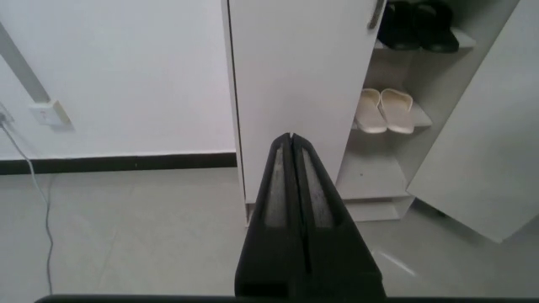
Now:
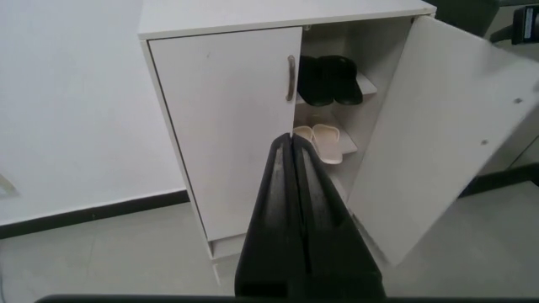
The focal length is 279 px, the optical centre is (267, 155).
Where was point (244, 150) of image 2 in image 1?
[308, 88]
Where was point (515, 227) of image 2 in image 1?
out of view
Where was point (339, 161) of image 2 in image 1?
[410, 131]
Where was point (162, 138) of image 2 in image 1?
[215, 88]
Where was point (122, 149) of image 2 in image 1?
[174, 95]
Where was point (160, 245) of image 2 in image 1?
[196, 204]
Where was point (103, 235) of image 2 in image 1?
[142, 185]
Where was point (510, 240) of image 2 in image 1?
out of view
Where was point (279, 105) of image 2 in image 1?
[359, 32]
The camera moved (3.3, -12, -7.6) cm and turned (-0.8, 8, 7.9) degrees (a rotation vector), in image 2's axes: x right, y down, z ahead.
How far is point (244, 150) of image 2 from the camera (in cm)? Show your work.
Same point in image 1: (308, 88)
Lens distortion: small
Corrected for the turn = (308, 88) rotated by (0.8, -8, -7.9) degrees = (259, 82)
Parallax in y = 82 − 150 = -68 px
Pixels from centre = 82 − 155 = -73 px
Depth = (focal length × move down − pixels from centre × move ahead) ÷ parallax = (279 × (-12) − (-73) × (-7.6)) ÷ (-68) = (-3348 − 554.8) ÷ (-68) = -3902.8 ÷ (-68) = 57.4 cm
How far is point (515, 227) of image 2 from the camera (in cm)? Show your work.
Same point in image 1: out of view, so can't triangulate
Depth ≈ 103.9 cm
